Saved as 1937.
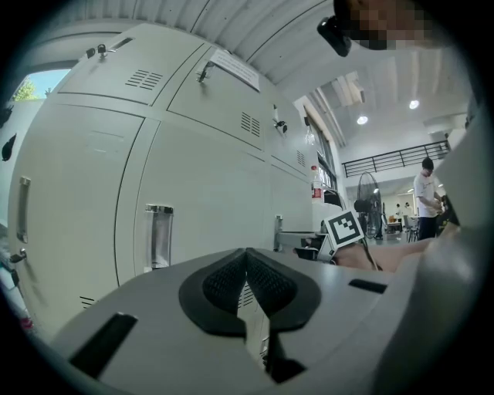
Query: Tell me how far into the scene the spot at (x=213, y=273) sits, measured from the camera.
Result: The spot at (x=213, y=273) sits about 2.6 inches away.
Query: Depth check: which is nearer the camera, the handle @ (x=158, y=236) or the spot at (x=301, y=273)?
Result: I'd say the spot at (x=301, y=273).
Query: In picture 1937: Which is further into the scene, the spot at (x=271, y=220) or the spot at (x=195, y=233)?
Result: The spot at (x=271, y=220) is further.
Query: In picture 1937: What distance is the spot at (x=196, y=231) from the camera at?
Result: 7.4 inches or so.
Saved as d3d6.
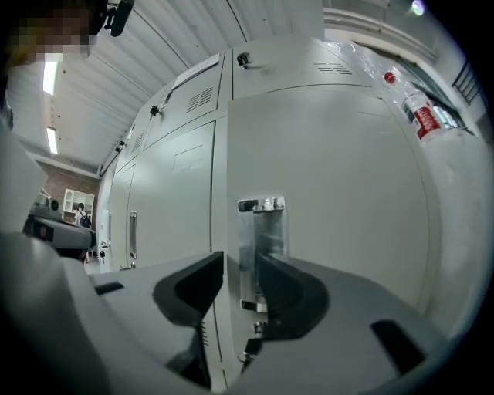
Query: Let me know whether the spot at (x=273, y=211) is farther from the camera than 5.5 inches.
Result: No.
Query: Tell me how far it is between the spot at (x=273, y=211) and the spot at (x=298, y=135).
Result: ~3.4 inches
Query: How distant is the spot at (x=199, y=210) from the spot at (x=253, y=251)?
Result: ~3.5 inches
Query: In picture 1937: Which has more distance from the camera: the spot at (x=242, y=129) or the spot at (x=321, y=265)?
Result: Farther: the spot at (x=242, y=129)
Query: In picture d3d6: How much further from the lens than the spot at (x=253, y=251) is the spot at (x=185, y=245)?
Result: The spot at (x=185, y=245) is farther by 1.8 inches.
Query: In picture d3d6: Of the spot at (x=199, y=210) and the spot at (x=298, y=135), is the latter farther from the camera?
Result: No.
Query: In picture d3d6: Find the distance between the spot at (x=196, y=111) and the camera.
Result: It's 8.0 inches away.
